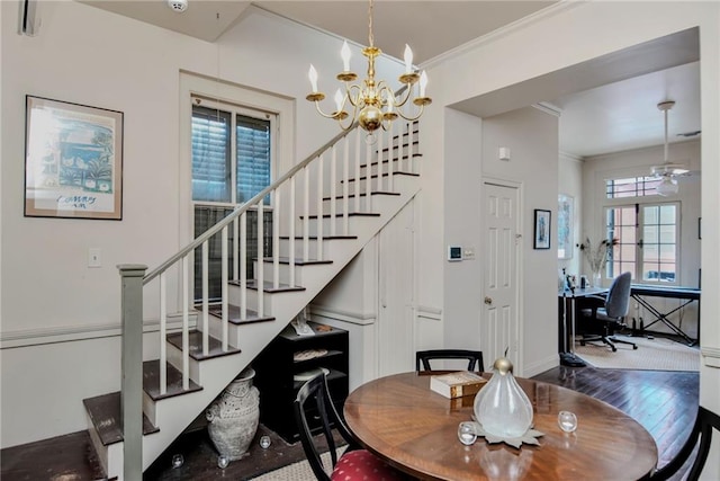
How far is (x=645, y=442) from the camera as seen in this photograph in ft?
4.96

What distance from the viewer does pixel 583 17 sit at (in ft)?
8.42

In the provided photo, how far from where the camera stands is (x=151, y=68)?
299cm

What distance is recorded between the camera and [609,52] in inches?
96.4

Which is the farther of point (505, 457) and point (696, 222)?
point (696, 222)

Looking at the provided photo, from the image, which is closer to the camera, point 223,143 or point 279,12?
point 279,12

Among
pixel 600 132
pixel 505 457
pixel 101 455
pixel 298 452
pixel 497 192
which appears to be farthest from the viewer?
pixel 600 132

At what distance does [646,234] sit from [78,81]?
26.6 feet

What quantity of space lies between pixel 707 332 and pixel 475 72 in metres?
2.26

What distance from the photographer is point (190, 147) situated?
3232mm

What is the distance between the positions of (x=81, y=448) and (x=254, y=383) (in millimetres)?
1252

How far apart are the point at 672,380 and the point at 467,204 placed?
3.15 m

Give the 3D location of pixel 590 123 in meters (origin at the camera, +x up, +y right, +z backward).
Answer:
(1.60, 3.14, -5.56)

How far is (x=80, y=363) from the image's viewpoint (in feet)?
8.88

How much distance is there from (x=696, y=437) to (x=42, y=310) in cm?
347

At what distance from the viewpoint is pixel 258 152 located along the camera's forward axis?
367 centimetres

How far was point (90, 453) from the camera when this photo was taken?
2.42 metres

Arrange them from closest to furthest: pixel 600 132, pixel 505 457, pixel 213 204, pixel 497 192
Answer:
pixel 505 457 < pixel 213 204 < pixel 497 192 < pixel 600 132

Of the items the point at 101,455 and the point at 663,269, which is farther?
the point at 663,269

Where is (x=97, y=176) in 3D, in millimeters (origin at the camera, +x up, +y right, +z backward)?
(437, -1789, -2770)

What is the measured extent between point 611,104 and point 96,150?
5279 mm

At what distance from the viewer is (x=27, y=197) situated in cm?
253

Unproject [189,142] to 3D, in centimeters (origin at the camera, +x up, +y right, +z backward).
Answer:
(78, -135, -322)
